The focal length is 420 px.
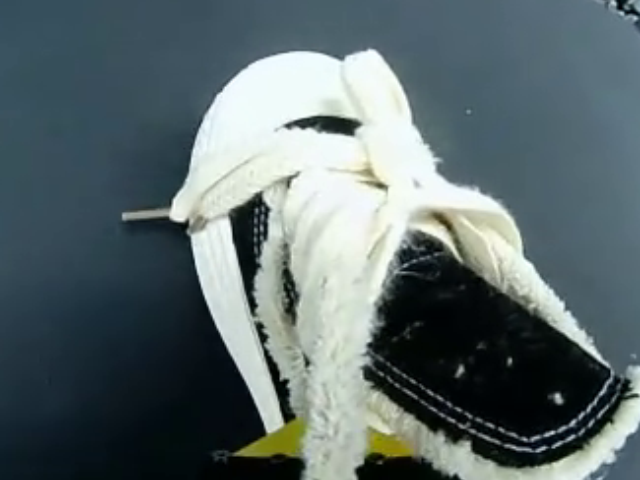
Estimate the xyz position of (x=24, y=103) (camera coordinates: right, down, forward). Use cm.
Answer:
(-15.6, -7.5, 17.1)

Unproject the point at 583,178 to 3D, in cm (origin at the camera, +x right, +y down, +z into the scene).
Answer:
(19.3, -4.9, 26.0)

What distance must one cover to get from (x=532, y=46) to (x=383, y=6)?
14.5 centimetres

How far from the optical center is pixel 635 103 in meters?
0.34

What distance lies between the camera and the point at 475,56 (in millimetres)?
266

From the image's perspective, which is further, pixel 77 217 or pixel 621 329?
pixel 621 329

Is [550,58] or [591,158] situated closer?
[591,158]

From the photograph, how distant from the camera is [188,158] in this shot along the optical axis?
0.607 ft

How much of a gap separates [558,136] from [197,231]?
25.7 centimetres

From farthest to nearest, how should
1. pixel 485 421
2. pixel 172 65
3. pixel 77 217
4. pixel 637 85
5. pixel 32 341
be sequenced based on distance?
pixel 637 85, pixel 172 65, pixel 77 217, pixel 32 341, pixel 485 421

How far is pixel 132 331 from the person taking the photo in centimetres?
15.6

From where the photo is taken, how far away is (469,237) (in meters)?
0.11

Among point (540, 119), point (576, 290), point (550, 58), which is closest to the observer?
point (576, 290)

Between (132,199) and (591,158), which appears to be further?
(591,158)

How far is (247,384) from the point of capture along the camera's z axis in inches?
6.31

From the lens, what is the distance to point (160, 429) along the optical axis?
0.15 metres

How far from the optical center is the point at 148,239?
0.17m

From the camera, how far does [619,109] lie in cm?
31.7

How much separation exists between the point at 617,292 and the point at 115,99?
334 millimetres

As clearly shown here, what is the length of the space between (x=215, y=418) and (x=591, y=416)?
0.448 ft

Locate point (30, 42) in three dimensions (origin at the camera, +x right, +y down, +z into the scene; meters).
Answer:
(-0.171, -0.120, 0.182)

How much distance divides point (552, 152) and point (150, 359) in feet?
0.91

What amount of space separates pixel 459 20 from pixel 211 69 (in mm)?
196
